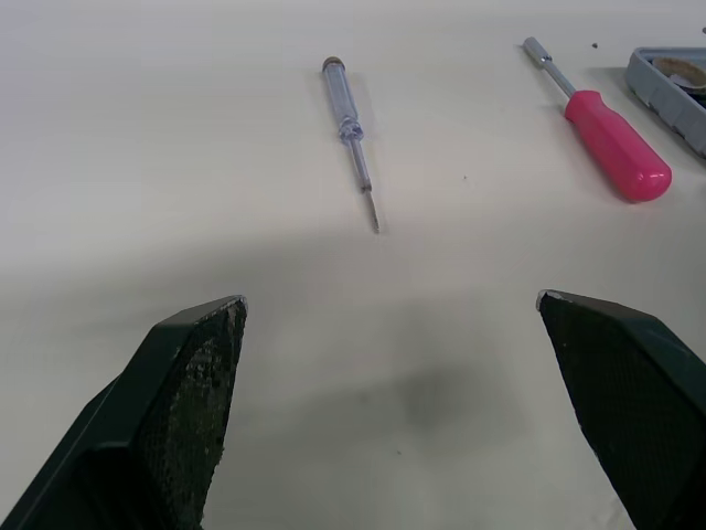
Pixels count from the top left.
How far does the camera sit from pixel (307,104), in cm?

Approx. 21.5 centimetres

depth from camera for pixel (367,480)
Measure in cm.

Approx. 11.4 centimetres

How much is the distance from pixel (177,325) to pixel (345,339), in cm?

Approx. 7.2 centimetres

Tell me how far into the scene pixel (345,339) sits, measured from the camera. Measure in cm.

Approx. 13.9 centimetres

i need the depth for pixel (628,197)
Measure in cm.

Approx. 19.9 centimetres

